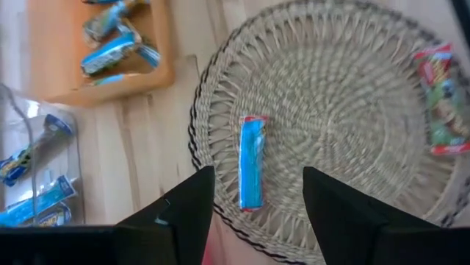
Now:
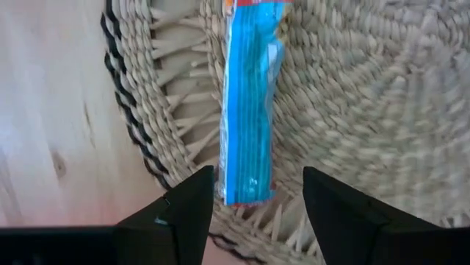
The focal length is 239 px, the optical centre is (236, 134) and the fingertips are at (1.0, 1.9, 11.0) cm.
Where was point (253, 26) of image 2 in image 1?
[250, 130]
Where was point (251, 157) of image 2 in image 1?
[251, 185]
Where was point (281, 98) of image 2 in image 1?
[266, 159]
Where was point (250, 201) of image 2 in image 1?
[252, 207]
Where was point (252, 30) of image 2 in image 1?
[250, 132]
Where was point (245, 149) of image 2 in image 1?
[248, 180]
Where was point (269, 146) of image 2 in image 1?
[259, 179]
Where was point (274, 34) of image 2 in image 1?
[259, 133]
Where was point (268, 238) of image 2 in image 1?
[264, 232]
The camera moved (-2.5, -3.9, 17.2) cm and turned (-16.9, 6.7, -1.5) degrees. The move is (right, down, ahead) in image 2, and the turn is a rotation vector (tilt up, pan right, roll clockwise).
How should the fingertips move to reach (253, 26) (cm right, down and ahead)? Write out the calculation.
Same point in image 1: (250, 130)
Lens distortion: small
With the camera's turn undone = (250, 130) rotated by (16.9, -6.7, 1.5) degrees = (223, 57)
Parallax in y = 57 - 26 = 31 px
Pixels from centre = 57 - 134 = -77 px
Depth = (focal length * move down - pixels from centre * move ahead) / parallax = (239 * (-3.9) - (-77) * 17.2) / 31 = (-932.1 - (-1324.4)) / 31 = 392.3 / 31 = 12.7 cm
Right of the camera = (x - centre x) * depth / focal length = (253 - 236) * 12.7 / 239 = 0.9 cm
Down from the camera = (y - centre y) * depth / focal length = (26 - 134) * 12.7 / 239 = -5.7 cm
From the fingertips = (right, down, depth) - fingertips = (0.9, -5.7, 12.7) - (1.0, 1.9, 11.0) = (-0.1, -7.6, 1.7) cm
Would closing now pinch that exact spot? no
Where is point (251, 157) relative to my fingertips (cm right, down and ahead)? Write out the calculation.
Same point in image 1: (251, 185)
Lens distortion: small
With the camera's turn undone = (251, 185) rotated by (16.9, -6.7, 1.5) degrees = (222, 114)
Parallax in y = 114 - 157 = -43 px
Pixels from centre = 114 - 134 = -20 px
Depth = (focal length * move down - pixels from centre * move ahead) / parallax = (239 * (-3.9) - (-20) * 17.2) / (-43) = (-932.1 - (-344)) / (-43) = -588.1 / (-43) = 13.7 cm
Right of the camera = (x - centre x) * depth / focal length = (251 - 236) * 13.7 / 239 = 0.9 cm
Down from the camera = (y - centre y) * depth / focal length = (157 - 134) * 13.7 / 239 = 1.3 cm
From the fingertips = (right, down, depth) - fingertips = (0.9, 1.3, 13.7) - (1.0, 1.9, 11.0) = (-0.1, -0.6, 2.7) cm
Would closing now pinch that exact spot? no
